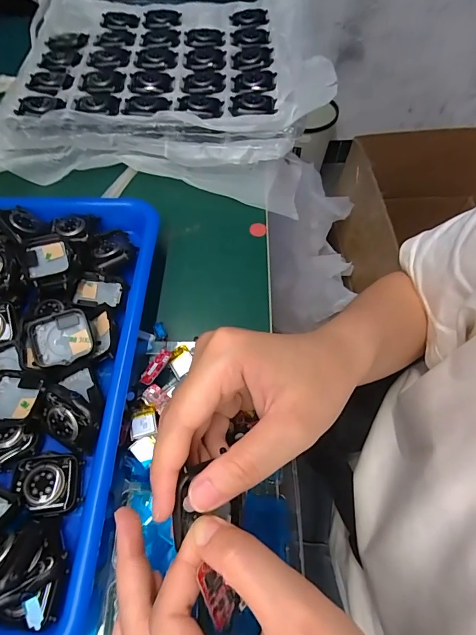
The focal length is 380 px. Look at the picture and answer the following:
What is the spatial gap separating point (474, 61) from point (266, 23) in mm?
863

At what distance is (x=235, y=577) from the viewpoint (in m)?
0.135

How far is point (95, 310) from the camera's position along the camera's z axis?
285 mm

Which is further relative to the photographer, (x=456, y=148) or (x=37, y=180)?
(x=456, y=148)

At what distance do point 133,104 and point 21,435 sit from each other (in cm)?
33.0

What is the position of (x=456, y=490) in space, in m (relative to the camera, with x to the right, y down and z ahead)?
(0.124, 0.101, 0.222)

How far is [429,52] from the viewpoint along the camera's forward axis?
101.5 cm

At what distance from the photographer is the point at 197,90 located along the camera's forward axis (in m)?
0.407

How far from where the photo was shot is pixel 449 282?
28.9 cm

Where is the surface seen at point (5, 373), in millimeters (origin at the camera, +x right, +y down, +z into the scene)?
(-162, 40, 248)

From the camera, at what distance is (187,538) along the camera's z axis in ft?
0.507

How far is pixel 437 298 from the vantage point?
301mm

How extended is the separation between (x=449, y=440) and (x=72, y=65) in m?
0.508

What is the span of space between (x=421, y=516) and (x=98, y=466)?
20.9cm

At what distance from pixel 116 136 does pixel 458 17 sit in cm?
95.5

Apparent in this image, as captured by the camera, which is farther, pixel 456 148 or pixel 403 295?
pixel 456 148

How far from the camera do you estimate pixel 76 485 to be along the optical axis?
21.9 centimetres

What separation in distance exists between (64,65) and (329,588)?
0.604 metres

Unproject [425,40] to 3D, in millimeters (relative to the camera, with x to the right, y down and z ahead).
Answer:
(437, -654, 985)

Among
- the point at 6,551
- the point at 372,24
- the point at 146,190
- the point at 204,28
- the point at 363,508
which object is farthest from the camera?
the point at 372,24

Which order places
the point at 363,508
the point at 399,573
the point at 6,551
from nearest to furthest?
the point at 6,551 → the point at 399,573 → the point at 363,508

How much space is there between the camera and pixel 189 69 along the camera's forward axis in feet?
1.399

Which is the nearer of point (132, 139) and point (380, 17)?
point (132, 139)
